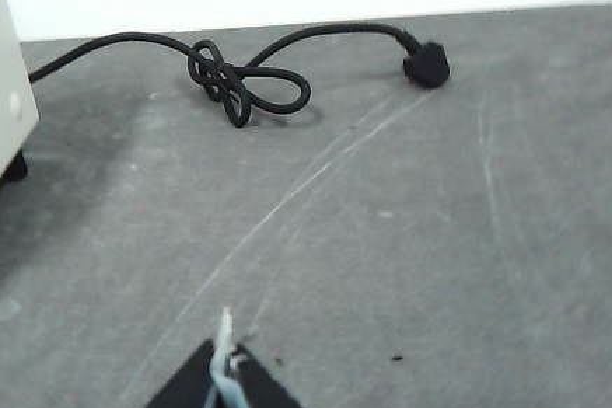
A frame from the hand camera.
The sideways and vertical offset from the gripper's axis to the plug is 16.3 cm right and 1.3 cm up.
Along the camera's viewing axis, the plug is 50.6 cm out.
